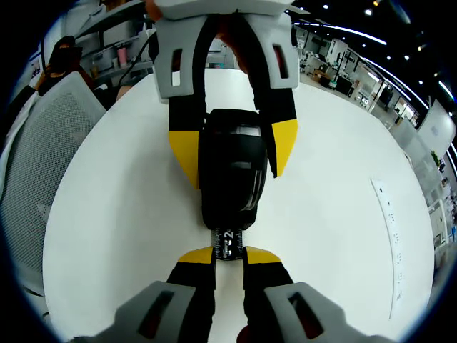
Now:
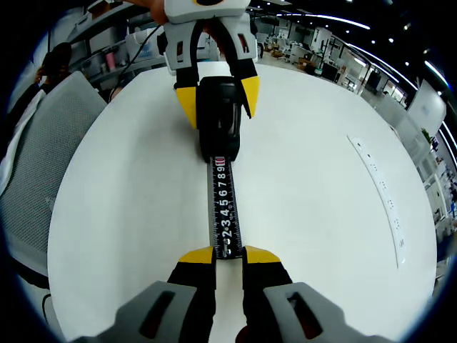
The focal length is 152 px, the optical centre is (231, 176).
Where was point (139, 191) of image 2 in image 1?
[131, 251]
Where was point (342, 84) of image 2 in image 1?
[355, 99]
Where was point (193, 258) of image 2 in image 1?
on the gripper
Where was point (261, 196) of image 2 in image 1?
hidden
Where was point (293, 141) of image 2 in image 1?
[318, 195]
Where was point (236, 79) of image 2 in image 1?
[264, 121]
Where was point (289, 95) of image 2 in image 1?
[313, 122]
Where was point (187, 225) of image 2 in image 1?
hidden
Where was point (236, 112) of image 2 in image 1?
[259, 181]
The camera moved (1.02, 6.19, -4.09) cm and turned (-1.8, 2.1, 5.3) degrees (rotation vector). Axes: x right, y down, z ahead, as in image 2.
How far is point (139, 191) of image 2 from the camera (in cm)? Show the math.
In image 1: (131, 251)
Lens distortion: too large to triangulate
Estimated depth ≈ 15.1 cm
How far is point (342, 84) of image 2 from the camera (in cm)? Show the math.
In image 1: (355, 99)
Lens distortion: too large to triangulate
Estimated depth ≈ 330.5 cm
